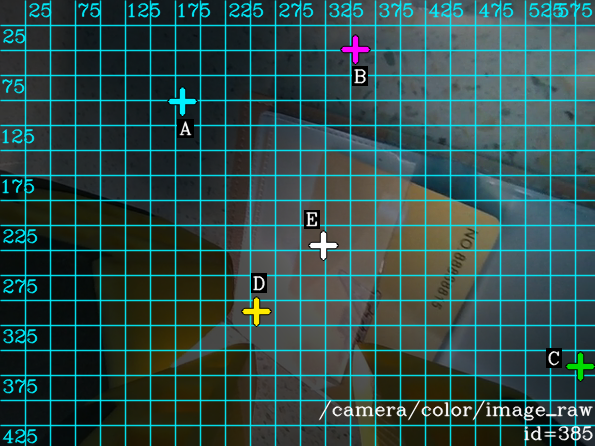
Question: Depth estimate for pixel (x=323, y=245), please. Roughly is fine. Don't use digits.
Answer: Five inches.

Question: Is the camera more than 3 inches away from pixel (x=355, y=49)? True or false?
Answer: True.

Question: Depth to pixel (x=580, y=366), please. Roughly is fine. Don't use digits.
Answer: Three inches.

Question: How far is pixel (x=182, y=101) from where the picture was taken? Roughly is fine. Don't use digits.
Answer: Six inches.

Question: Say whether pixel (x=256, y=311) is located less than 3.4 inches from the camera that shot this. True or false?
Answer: False.

